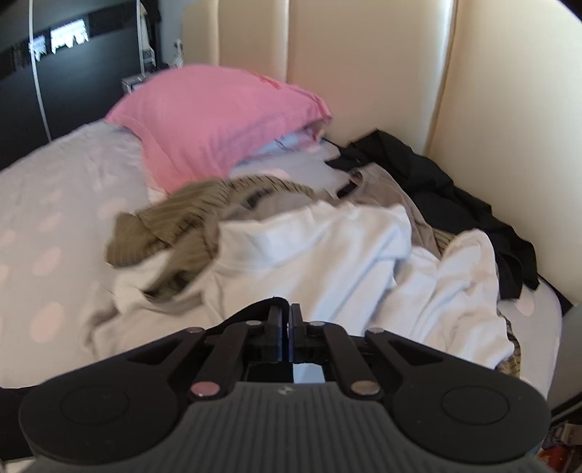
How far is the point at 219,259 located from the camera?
0.837ft

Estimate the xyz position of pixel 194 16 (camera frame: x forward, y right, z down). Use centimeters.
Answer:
(92.0, -44.9, -109.2)

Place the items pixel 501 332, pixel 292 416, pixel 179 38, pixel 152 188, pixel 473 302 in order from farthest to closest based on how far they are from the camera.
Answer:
1. pixel 179 38
2. pixel 152 188
3. pixel 473 302
4. pixel 501 332
5. pixel 292 416

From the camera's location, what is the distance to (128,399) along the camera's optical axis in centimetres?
4.6

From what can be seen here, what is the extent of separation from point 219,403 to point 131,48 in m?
2.47

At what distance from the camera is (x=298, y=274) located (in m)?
0.24

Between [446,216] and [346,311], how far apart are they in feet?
1.03

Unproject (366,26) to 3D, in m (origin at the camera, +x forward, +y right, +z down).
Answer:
(0.440, 0.176, -0.475)

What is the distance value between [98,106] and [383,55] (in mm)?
2163

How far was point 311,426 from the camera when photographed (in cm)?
4.4

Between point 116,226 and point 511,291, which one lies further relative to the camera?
point 116,226

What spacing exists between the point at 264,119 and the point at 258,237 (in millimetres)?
428

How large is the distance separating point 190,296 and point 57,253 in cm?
37.1

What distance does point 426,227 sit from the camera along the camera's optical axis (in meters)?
0.39

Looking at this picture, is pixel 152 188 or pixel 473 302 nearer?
pixel 473 302

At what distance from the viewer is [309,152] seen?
2.121 feet

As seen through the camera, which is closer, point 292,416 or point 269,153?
point 292,416

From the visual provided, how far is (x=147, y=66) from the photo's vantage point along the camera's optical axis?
5.506 feet

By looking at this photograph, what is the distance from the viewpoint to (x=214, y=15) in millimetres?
812

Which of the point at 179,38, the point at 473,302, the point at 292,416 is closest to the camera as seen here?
the point at 292,416

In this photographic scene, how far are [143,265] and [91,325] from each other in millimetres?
107

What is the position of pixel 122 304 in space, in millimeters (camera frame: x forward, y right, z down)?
(285, -203, 77)

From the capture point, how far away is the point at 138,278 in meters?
0.30
